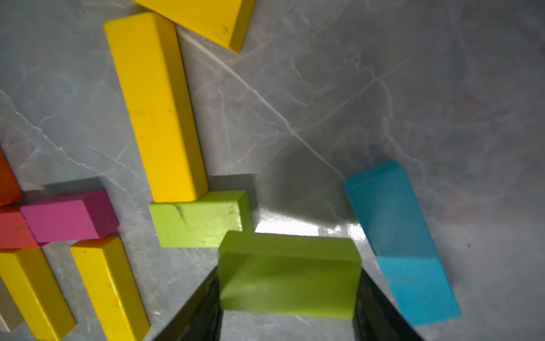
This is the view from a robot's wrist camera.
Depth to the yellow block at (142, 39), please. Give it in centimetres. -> roughly 9.4 cm
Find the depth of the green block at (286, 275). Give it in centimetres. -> roughly 7.6 cm
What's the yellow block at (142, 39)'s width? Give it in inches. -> roughly 1.3 in
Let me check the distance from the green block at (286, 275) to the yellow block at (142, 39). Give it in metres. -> roughly 0.122 m
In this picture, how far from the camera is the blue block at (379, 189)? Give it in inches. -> roughly 3.7 in
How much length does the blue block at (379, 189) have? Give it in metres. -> roughly 0.090 m
